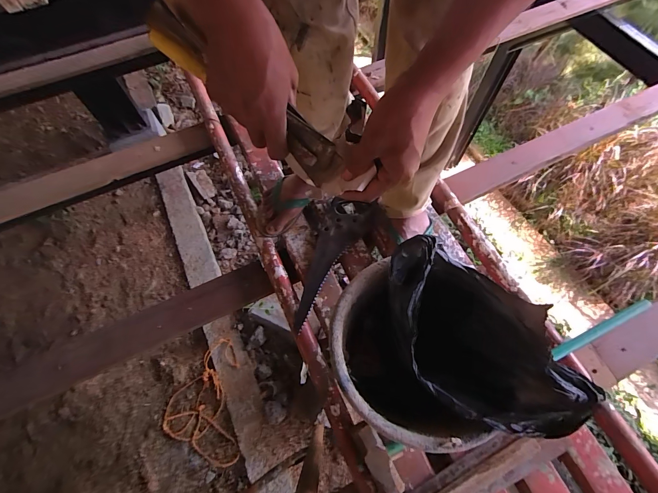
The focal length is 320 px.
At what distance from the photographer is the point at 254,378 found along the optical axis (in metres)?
1.528

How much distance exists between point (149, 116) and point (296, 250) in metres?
1.882

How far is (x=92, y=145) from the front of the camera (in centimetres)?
228.1

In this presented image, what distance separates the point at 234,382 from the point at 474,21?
1.589 meters

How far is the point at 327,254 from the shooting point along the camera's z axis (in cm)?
72.4

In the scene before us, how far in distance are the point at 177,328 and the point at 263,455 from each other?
102.1 cm

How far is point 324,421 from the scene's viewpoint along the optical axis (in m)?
1.310

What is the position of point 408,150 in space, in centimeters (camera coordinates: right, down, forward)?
(7.9, -9.6, 31.7)

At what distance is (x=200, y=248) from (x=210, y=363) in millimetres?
669

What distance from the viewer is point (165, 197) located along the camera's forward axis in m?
2.029

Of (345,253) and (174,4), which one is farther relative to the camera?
(345,253)

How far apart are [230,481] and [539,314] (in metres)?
1.460

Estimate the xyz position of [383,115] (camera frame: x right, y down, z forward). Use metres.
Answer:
(0.054, -0.130, 0.314)

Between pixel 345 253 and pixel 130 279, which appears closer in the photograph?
pixel 345 253

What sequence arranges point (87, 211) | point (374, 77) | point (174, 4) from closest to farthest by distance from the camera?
1. point (174, 4)
2. point (374, 77)
3. point (87, 211)

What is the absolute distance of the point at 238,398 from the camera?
1.455m

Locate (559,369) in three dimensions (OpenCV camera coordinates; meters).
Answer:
(0.285, 0.152, 0.393)

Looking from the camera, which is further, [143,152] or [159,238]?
[159,238]

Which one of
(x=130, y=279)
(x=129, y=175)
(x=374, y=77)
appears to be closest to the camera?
(x=129, y=175)

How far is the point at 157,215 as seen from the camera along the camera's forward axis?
1970mm

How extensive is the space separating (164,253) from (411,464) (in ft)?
5.620

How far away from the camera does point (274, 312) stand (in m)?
1.562

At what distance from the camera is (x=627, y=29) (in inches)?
52.40
